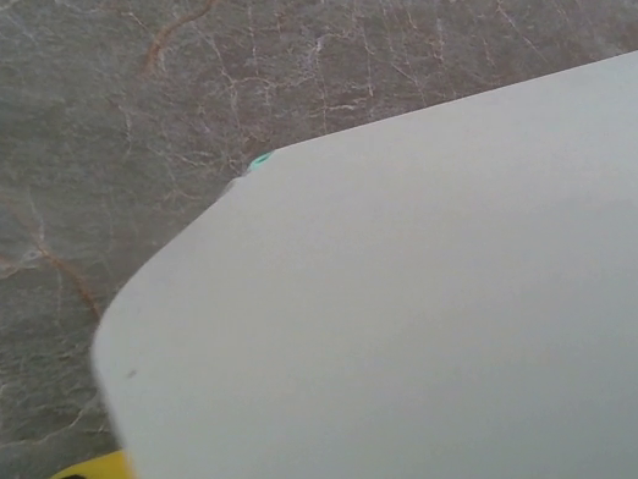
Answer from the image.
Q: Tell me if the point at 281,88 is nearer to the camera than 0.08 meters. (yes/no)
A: no
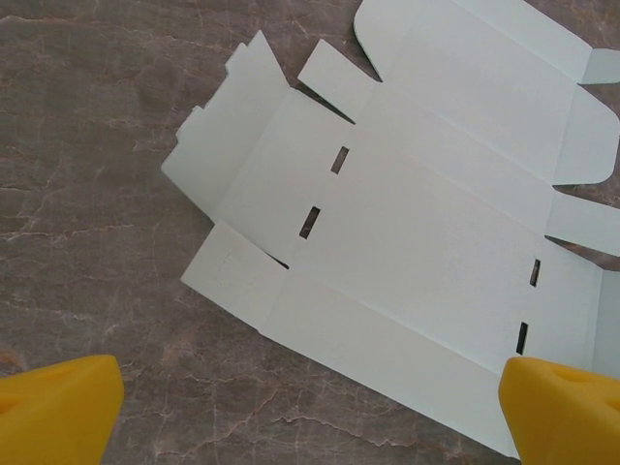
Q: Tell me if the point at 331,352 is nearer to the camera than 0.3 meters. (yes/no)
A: yes
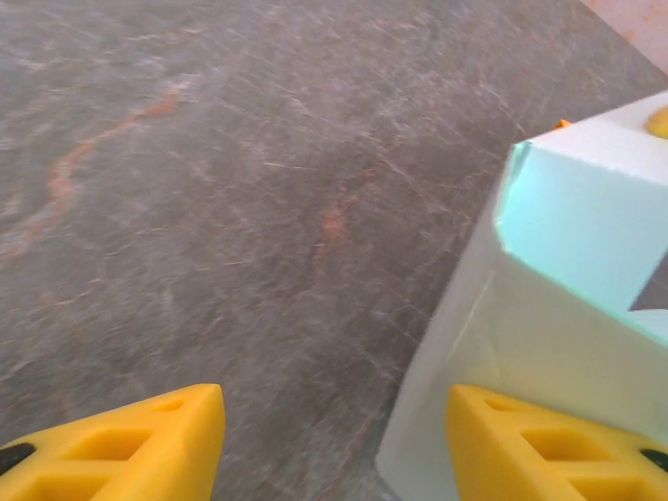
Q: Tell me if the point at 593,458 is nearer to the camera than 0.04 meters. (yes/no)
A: no
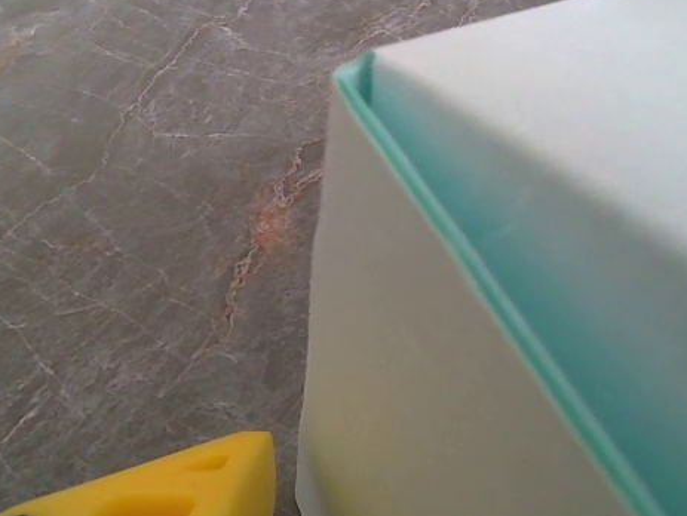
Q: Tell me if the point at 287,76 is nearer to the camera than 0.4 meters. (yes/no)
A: yes
